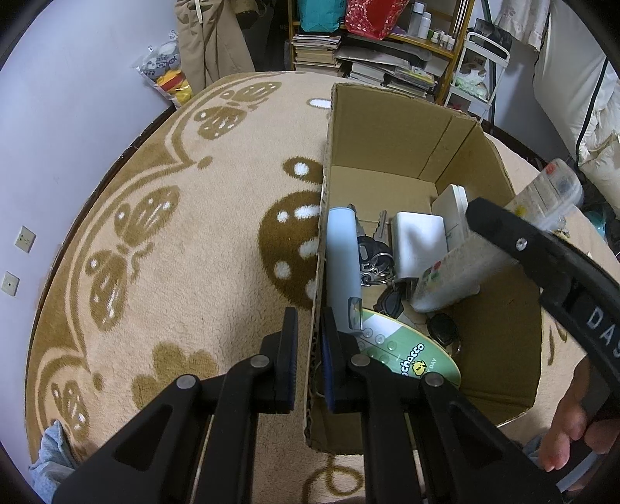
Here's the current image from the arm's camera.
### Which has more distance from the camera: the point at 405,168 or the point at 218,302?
point at 405,168

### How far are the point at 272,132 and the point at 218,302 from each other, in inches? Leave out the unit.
9.0

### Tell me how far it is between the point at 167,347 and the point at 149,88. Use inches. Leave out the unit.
47.0

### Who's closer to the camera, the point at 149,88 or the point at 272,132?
point at 272,132

